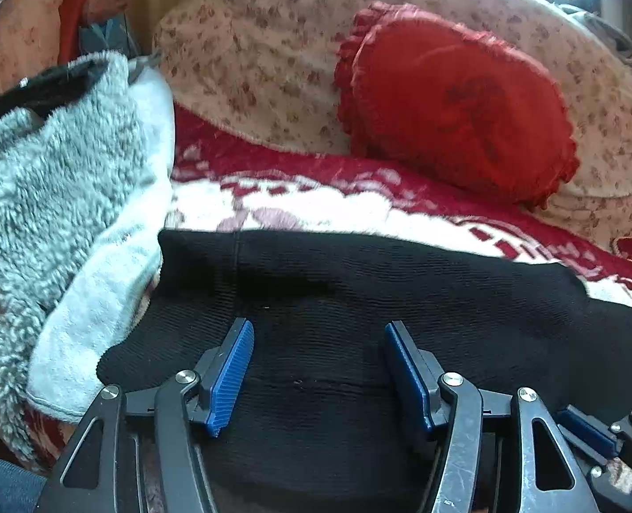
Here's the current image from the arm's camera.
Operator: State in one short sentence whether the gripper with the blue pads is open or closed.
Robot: The gripper is open, with its fingers spread apart.
Operator: Quick sanity check: the black pants at column 365, row 290 more than 0.2 m out from the camera? Return a boolean.
Robot: False
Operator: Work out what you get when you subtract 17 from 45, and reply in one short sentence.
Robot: Subtracting 17 from 45 gives 28.
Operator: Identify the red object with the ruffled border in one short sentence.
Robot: It is a cushion.
Operator: How far back from the lens is the point at column 266, row 362? Answer in a sentence.
Robot: In this image, the depth of the point at column 266, row 362 is roughly 0.109 m.
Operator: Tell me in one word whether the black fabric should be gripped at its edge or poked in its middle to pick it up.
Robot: Edge
